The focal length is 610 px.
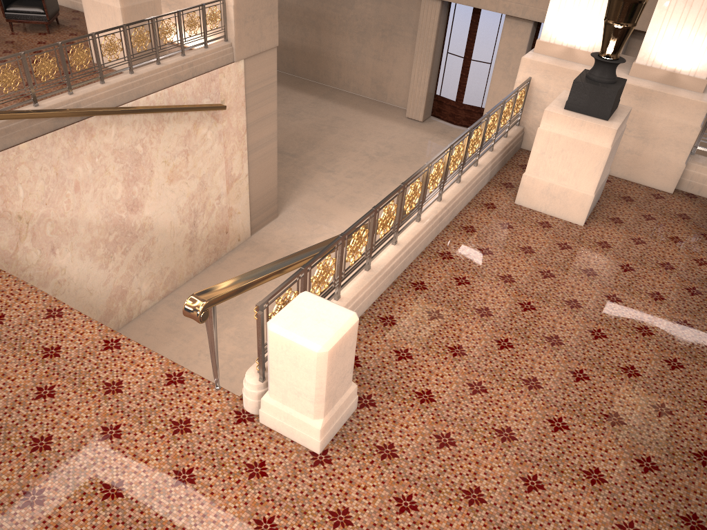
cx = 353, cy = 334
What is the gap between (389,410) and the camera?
3.92 metres

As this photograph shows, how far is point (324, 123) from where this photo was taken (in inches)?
570

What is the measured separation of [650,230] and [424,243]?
2.37m

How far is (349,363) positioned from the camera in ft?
11.5

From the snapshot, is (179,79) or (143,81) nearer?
(143,81)

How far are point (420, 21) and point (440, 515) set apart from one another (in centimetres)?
1305

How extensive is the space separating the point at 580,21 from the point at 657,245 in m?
2.57

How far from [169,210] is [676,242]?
6.36m

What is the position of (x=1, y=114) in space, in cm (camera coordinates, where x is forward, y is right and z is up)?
(573, -331, 207)

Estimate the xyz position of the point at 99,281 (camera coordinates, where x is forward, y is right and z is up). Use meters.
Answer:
(7.92, -3.31, 0.69)

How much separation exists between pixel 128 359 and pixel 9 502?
45.5 inches

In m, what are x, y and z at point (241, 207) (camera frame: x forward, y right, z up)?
(10.04, -1.85, 2.10)

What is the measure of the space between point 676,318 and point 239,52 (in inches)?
265

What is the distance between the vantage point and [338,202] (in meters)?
11.8

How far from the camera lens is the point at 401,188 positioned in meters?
4.54

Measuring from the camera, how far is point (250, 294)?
9.45 meters

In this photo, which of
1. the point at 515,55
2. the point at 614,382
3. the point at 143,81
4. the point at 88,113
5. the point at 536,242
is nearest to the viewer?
the point at 614,382

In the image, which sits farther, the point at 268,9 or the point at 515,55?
the point at 515,55

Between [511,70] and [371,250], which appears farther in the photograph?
[511,70]

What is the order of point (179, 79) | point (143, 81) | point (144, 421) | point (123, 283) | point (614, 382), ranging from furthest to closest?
point (123, 283) > point (179, 79) > point (143, 81) > point (614, 382) > point (144, 421)

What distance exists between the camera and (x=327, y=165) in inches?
507

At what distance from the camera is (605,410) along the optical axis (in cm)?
408

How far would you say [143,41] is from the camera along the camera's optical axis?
7.21m
